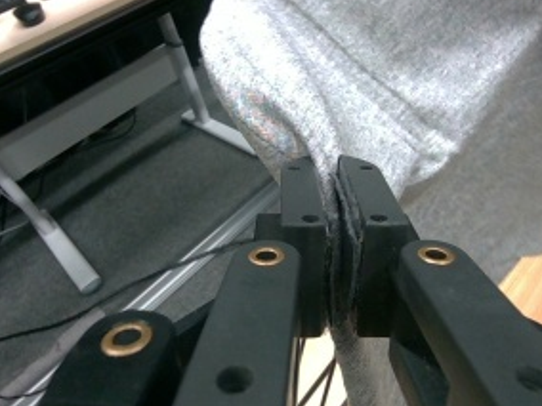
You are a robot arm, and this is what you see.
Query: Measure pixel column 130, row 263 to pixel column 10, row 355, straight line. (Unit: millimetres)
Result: around 401 millimetres
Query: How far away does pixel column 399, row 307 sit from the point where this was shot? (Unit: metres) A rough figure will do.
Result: around 0.08 metres
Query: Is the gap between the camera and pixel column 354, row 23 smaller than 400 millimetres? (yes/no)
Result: yes
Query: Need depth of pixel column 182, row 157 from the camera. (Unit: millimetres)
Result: around 1711 millimetres
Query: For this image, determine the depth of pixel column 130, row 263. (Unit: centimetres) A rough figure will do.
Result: around 137 centimetres
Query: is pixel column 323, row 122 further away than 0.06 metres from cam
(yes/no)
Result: yes
